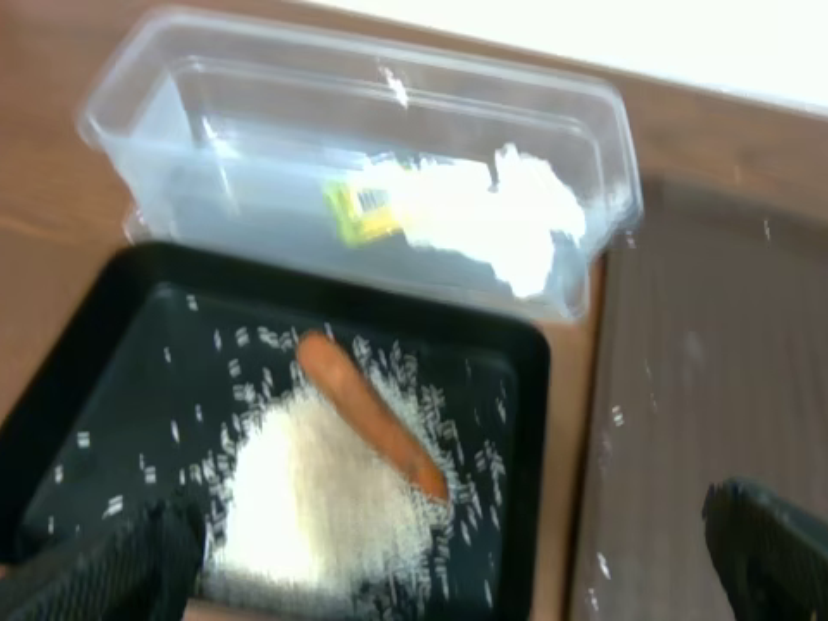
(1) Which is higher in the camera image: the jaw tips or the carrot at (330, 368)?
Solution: the carrot at (330, 368)
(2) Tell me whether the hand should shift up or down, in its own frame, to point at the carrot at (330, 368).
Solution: down
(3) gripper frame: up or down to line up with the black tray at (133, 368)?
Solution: down
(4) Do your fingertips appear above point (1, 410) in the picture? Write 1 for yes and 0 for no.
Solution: 0
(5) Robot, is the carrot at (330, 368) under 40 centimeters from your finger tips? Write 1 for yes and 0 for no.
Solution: 1
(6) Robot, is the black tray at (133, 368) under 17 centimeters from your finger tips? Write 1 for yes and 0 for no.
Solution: 0
